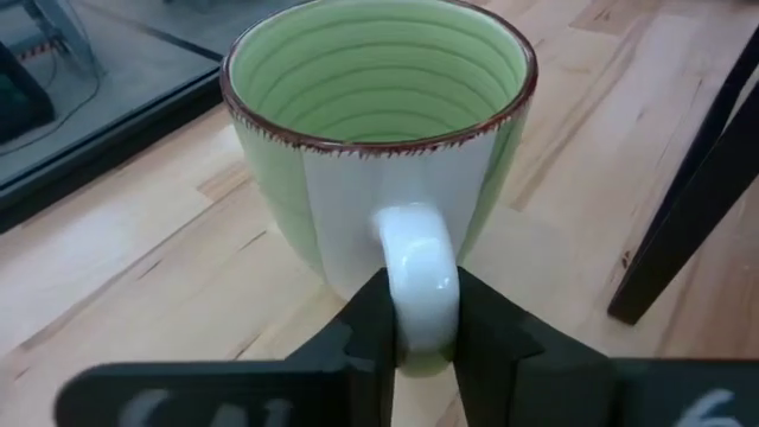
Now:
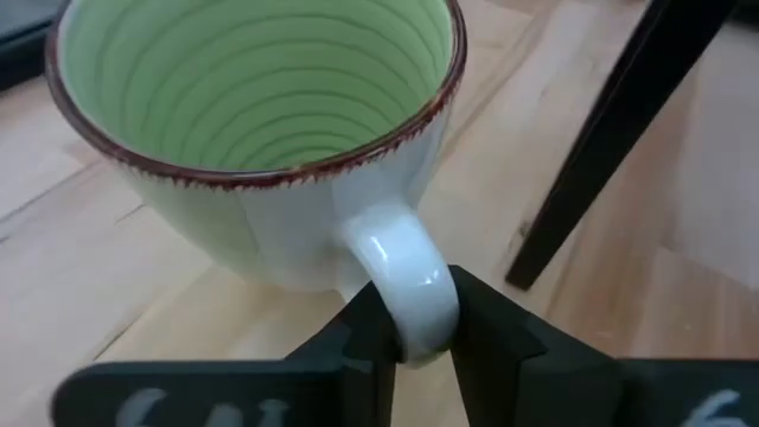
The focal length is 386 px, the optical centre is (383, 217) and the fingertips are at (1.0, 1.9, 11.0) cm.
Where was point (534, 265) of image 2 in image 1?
[641, 299]
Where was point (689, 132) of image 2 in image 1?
out of view
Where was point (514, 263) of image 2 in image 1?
[617, 294]
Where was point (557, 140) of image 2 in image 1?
[659, 166]
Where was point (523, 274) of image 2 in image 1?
[629, 308]
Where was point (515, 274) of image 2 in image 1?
[618, 306]
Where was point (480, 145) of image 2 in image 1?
[571, 175]
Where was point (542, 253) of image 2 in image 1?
[652, 287]
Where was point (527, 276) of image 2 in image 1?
[633, 310]
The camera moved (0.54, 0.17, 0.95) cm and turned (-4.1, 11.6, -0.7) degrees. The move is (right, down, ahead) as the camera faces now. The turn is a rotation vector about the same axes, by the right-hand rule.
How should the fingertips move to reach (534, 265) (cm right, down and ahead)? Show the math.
Same point in image 1: (641, 299)
Lens distortion: small
Without the rotation = (641, 299) rotated by (4.1, -11.6, 0.7) degrees = (537, 266)
Parallax in x = 537 − 534 = 3 px, too small to triangulate
Depth by eye ≈ 14.9 cm
Right of the camera = (x − centre x) × depth / focal length = (534 − 383) × 14.9 / 386 = 5.8 cm
Down from the camera = (y − centre y) × depth / focal length = (265 − 217) × 14.9 / 386 = 1.9 cm
Offset = (right, down, depth) − fingertips = (5.8, 1.9, 14.9) − (1.0, 1.9, 11.0) = (4.8, 0.0, 3.9) cm
Would the fingertips close on that exact spot? no
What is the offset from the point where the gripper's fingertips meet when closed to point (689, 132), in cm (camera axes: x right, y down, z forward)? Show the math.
Same point in image 1: out of view, so can't triangulate
Depth by eye ≈ 23.3 cm
Right of the camera ≈ 18.8 cm
Down from the camera ≈ -5.3 cm
Offset = (right, down, depth) − fingertips = (18.8, -5.3, 23.3) − (1.0, 1.9, 11.0) = (17.8, -7.2, 12.3) cm
Would the fingertips close on that exact spot? no
